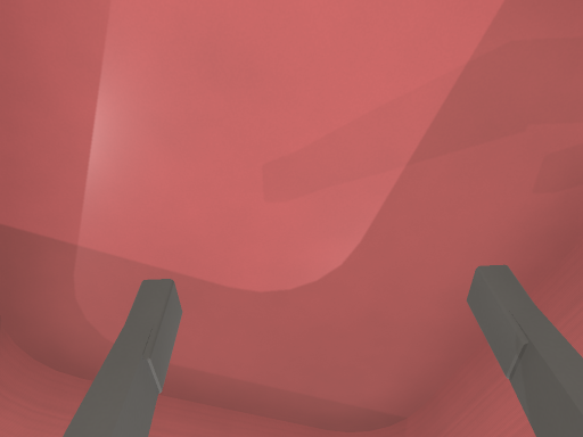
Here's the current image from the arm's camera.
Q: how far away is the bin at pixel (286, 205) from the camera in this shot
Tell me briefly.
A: The bin at pixel (286, 205) is at a depth of 0.159 metres.
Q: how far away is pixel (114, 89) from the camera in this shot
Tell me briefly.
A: Pixel (114, 89) is at a depth of 0.134 metres.
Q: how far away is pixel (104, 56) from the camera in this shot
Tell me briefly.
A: Pixel (104, 56) is at a depth of 0.129 metres.
